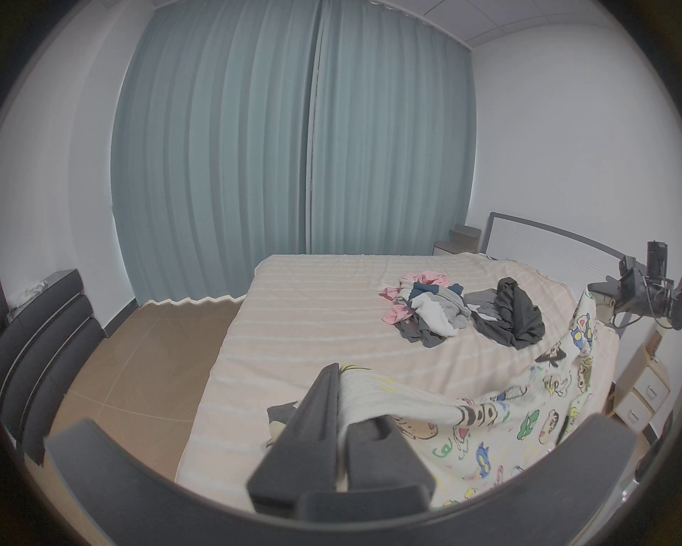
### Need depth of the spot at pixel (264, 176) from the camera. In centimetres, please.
113.9

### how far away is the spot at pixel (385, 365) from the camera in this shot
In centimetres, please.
43.3

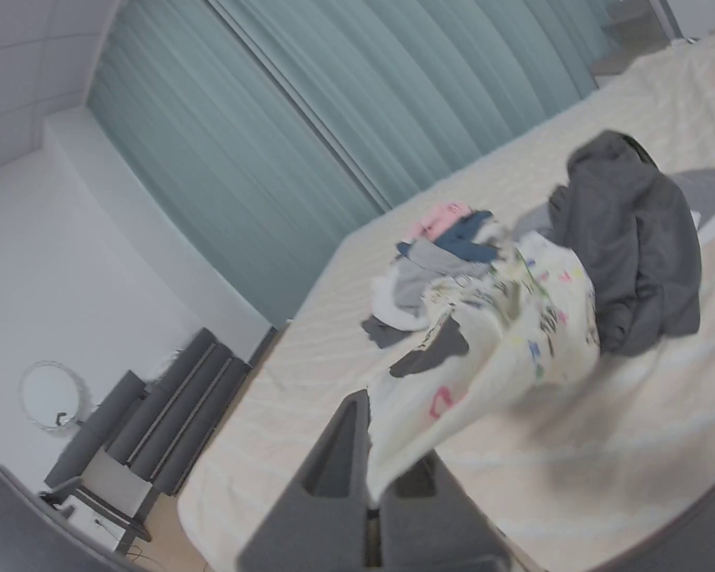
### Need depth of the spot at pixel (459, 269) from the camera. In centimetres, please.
48.9

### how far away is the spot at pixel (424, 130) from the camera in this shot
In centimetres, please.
122.9

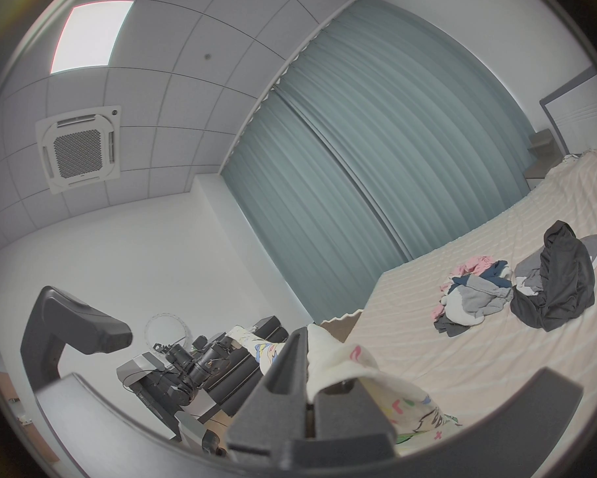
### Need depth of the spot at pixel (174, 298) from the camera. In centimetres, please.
171.5

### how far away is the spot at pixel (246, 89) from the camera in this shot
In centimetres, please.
158.9

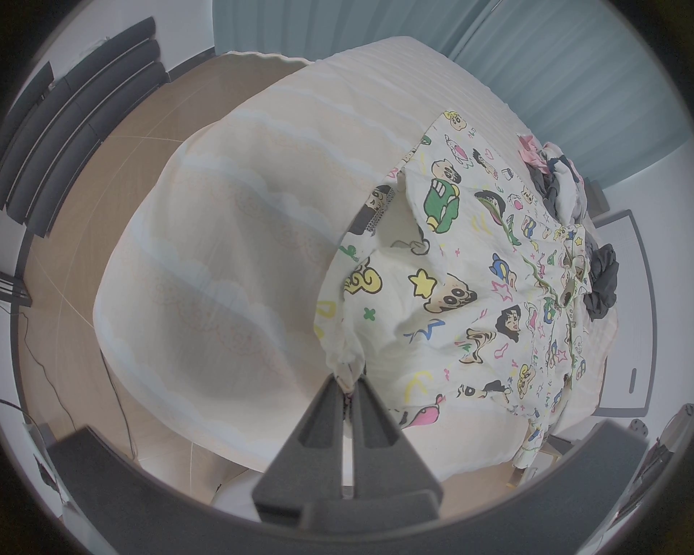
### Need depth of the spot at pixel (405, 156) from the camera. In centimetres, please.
18.2

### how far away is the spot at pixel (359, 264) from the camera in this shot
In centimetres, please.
12.0

